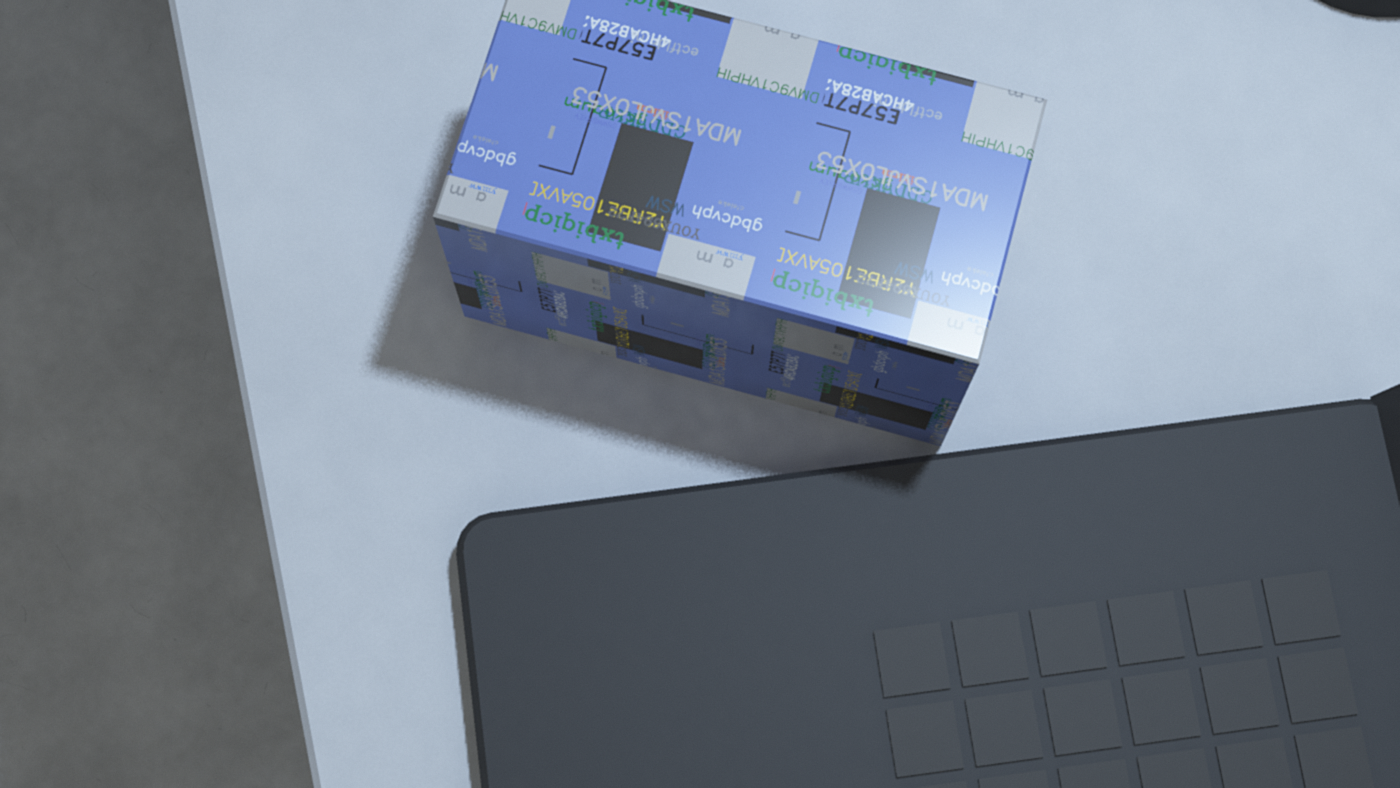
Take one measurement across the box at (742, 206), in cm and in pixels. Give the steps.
True size: about 12.5 cm
Edges: (461, 133), (1001, 274)
Apparent size = sqrt((1001 - 461)^2 + (274 - 133)^2) = 558 px
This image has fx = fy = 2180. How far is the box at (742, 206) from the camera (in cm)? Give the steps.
Distance from the camera = focal length * true size / apparent size = 2180 * 12.5 / 558 = 48.8 cm
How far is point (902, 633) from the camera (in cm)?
52.2
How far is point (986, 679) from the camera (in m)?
0.519
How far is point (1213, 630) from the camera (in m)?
0.523
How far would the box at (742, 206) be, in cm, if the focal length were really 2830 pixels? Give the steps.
Distance from the camera = focal length * true size / apparent size = 2830 * 12.5 / 558 = 63.4 cm
